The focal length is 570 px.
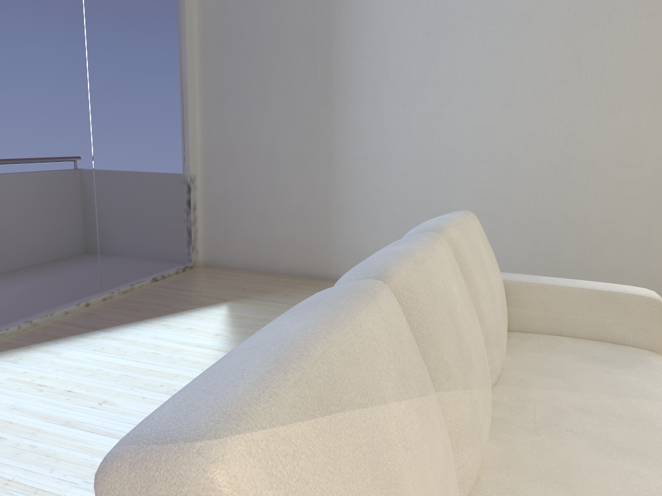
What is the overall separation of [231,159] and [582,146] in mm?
2582

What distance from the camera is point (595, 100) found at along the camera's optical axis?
3.61 metres

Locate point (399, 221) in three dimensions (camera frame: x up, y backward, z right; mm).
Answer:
(196, -4195, 504)

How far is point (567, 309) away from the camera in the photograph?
2.16m

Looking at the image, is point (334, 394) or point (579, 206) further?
point (579, 206)

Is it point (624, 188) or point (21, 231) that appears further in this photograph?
point (624, 188)

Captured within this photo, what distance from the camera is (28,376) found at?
262 cm

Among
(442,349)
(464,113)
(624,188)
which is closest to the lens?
(442,349)

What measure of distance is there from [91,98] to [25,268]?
1137 millimetres

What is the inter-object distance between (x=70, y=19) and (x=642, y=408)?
3500 mm

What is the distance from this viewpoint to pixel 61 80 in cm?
337

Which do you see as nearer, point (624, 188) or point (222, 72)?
point (624, 188)

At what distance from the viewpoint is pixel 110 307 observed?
3658 mm

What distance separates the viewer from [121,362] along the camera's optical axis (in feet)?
9.16

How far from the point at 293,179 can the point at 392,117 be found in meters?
0.90

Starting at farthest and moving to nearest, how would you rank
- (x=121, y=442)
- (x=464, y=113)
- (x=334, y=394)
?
(x=464, y=113)
(x=334, y=394)
(x=121, y=442)

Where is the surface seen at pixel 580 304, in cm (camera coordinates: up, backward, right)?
(-21, -214, 93)

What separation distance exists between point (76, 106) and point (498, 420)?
310 centimetres

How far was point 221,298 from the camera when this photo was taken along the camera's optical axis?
390cm

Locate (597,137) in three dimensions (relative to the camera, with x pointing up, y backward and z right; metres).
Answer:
(0.71, -3.65, 1.69)

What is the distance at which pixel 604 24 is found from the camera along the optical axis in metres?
3.53

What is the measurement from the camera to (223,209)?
4.70 meters

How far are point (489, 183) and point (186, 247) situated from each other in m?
2.44
